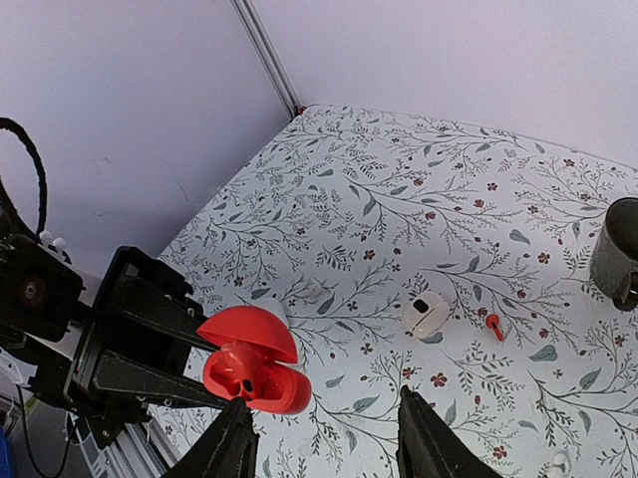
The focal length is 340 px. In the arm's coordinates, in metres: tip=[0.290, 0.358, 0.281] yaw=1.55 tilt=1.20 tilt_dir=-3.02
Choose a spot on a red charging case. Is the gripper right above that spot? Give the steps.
Red charging case: at (255, 341)
Where the gripper would land: (417, 457)
Error right in the picture ≈ -0.026 m
Error up in the picture ≈ 0.027 m
Picture right, in the arm's axes = (cos(yaw), sin(yaw)) = (cos(1.55), sin(1.55)) = (0.021, 1.000)
Picture up, in the arm's axes = (-sin(yaw), cos(yaw)) = (-1.000, 0.021)
Move = error right * picture right + error up * picture up = -0.026 * (0.021, 1.000) + 0.027 * (-1.000, 0.021) = (-0.028, -0.025) m
Target = tip + move = (0.290, 0.358) + (-0.028, -0.025) = (0.262, 0.333) m
Length of the move = sqrt((-0.028)^2 + (-0.025)^2) = 0.038 m
Lined up (within 0.02 m)? 0.038 >= 0.02, so no
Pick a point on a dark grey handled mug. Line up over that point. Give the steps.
Dark grey handled mug: at (614, 256)
Where the gripper would land: (417, 457)
Error right in the picture ≈ 0.243 m
Error up in the picture ≈ 0.128 m
Picture right, in the arm's axes = (cos(yaw), sin(yaw)) = (cos(1.55), sin(1.55)) = (0.021, 1.000)
Picture up, in the arm's axes = (-sin(yaw), cos(yaw)) = (-1.000, 0.021)
Move = error right * picture right + error up * picture up = 0.243 * (0.021, 1.000) + 0.128 * (-1.000, 0.021) = (-0.123, 0.246) m
Target = tip + move = (0.290, 0.358) + (-0.123, 0.246) = (0.167, 0.604) m
Length of the move = sqrt((-0.123)^2 + 0.246^2) = 0.275 m
Lined up before the move (within 0.02 m)? 0.275 >= 0.02, so no
